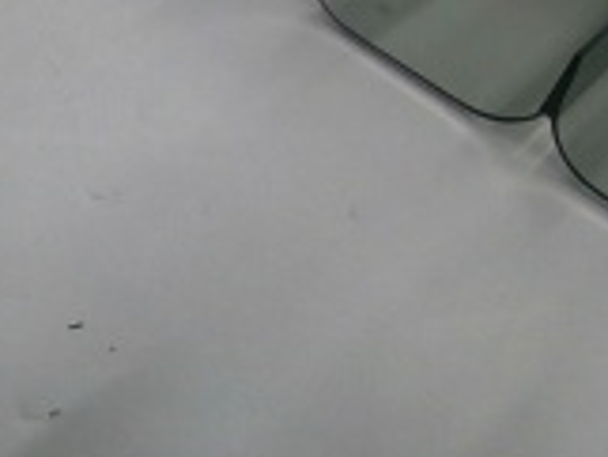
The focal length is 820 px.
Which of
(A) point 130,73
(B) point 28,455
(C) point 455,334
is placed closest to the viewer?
(B) point 28,455

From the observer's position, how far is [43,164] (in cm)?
14.5

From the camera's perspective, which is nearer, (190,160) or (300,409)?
(300,409)

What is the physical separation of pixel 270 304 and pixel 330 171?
0.102 ft

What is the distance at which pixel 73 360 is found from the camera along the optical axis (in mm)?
126

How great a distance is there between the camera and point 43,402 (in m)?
0.121

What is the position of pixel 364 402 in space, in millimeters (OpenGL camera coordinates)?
(9, -26, -130)

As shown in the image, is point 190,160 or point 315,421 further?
point 190,160

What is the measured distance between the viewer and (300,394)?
0.423 ft

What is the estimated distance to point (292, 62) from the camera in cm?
17.0

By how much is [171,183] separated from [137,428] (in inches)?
1.80

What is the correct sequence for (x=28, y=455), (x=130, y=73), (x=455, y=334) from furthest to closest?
(x=130, y=73) > (x=455, y=334) > (x=28, y=455)

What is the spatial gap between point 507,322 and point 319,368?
3.4 cm

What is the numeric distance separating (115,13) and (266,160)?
1.97 inches

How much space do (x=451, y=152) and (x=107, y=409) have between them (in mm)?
81

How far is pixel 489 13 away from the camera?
0.150 meters

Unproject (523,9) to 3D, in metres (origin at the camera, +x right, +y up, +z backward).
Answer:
(0.038, 0.039, -0.145)

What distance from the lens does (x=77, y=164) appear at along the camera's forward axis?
0.480 feet

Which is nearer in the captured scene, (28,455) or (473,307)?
(28,455)

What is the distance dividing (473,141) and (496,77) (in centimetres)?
1.4

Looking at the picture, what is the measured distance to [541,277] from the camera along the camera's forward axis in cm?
14.9

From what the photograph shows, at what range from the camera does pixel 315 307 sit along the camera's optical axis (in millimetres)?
138

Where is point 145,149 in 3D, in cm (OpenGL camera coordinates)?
(-3.0, 1.5, -15.1)
